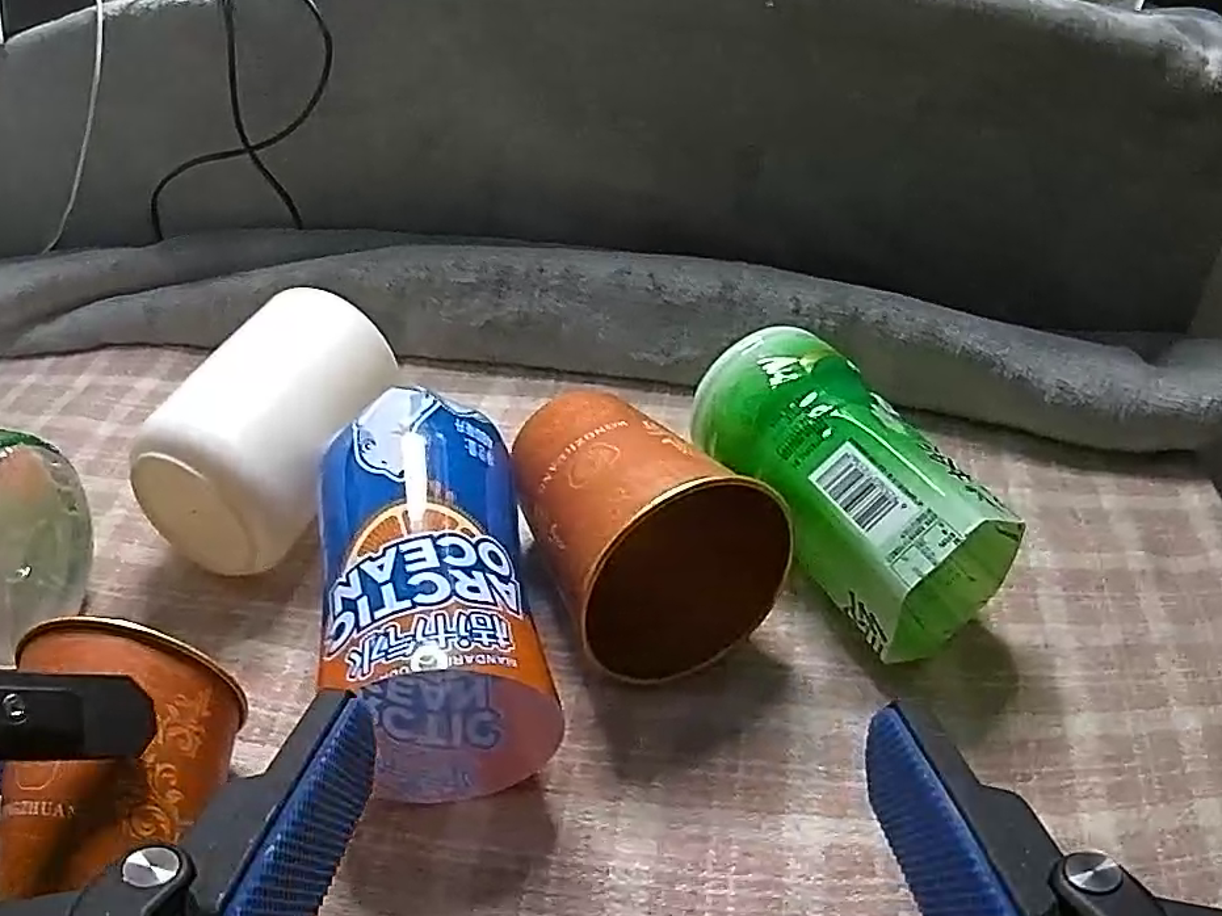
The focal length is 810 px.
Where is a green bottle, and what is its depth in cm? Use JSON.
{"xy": [897, 534], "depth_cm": 22.5}
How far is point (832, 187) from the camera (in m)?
0.35
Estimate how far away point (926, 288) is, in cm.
37.1
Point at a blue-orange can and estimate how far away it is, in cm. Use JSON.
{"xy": [429, 629], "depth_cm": 18.5}
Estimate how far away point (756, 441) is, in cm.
26.6
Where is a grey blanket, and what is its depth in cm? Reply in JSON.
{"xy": [554, 309], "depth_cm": 36.1}
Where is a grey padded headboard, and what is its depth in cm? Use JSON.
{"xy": [940, 137], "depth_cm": 32.1}
